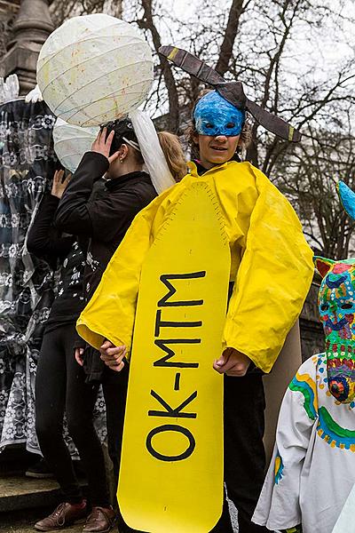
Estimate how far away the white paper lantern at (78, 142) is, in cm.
332.4
